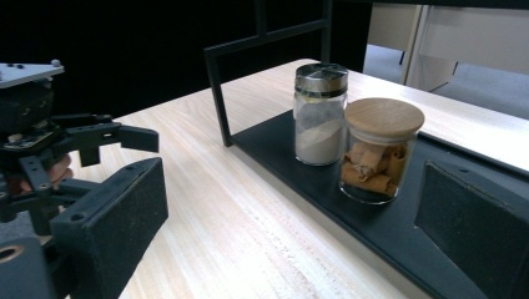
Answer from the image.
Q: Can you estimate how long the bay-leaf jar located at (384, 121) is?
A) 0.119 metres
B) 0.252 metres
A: A)
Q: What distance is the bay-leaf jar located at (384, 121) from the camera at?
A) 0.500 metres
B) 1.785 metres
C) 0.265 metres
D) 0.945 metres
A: C)
